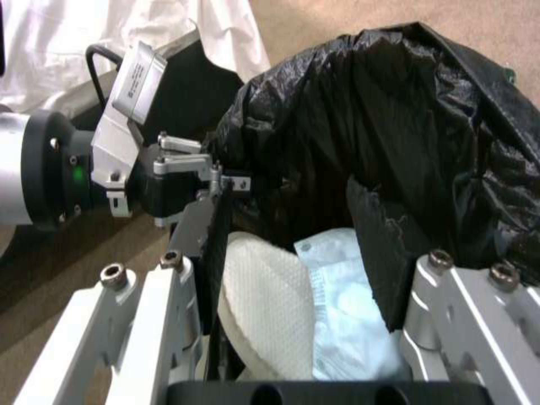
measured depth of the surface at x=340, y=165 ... 22 cm
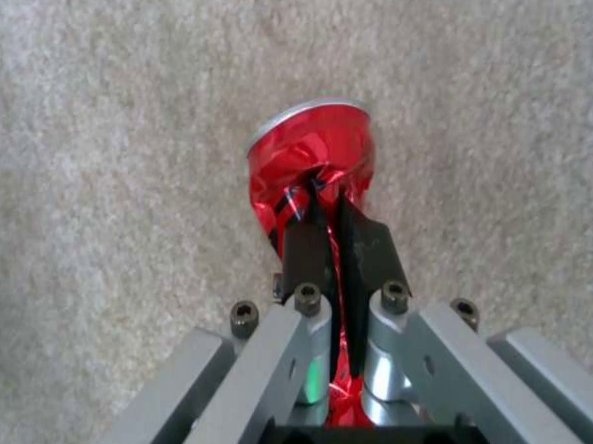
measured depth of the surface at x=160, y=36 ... 17 cm
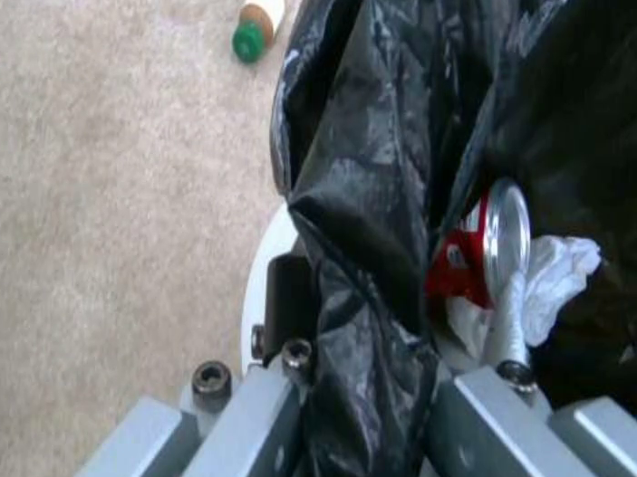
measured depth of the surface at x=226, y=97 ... 58 cm
